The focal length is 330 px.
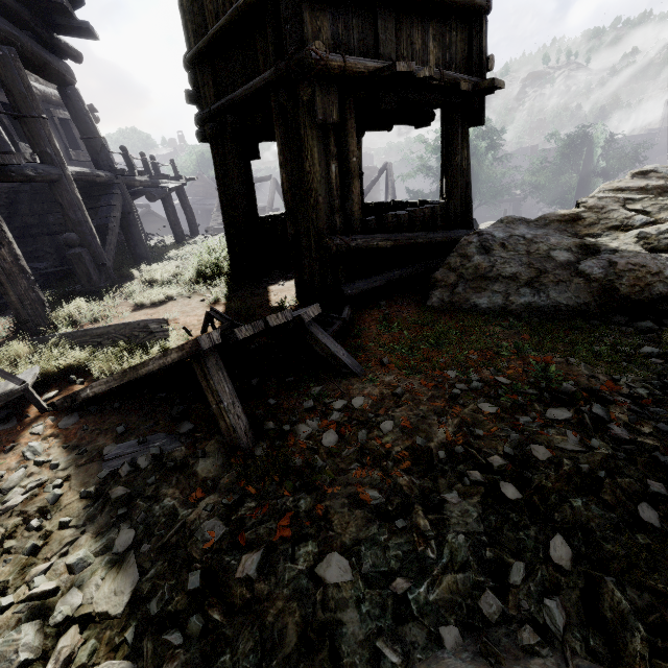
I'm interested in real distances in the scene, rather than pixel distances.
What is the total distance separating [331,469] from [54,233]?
8.69 meters

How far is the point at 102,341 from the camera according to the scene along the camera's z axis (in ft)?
13.2

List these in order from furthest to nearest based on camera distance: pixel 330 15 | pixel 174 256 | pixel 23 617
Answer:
pixel 174 256
pixel 330 15
pixel 23 617

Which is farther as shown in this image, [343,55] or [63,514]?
[343,55]

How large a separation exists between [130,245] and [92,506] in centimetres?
868

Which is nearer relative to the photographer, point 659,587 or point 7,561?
point 659,587

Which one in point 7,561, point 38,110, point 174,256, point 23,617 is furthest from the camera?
point 174,256

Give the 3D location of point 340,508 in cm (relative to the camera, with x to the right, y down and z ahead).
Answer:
(4, 102, 195)

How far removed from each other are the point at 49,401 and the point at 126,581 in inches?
93.2

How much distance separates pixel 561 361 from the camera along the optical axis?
3.03m

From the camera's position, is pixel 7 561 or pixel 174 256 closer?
pixel 7 561

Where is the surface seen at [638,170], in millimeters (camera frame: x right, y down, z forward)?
(4839, -2598, 5312)

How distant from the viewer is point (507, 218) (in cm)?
482

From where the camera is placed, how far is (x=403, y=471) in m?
2.12

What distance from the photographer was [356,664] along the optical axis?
1.43 m

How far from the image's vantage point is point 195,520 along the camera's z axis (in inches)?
79.6

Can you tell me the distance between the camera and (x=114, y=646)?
1.60 m

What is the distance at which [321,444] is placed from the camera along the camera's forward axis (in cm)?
239

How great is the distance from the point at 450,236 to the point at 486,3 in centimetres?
343

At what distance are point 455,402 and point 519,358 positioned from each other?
98cm

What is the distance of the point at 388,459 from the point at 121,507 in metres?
1.74

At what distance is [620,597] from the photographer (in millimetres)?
1437

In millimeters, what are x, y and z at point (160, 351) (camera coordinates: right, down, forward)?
(-2019, 200, 3881)
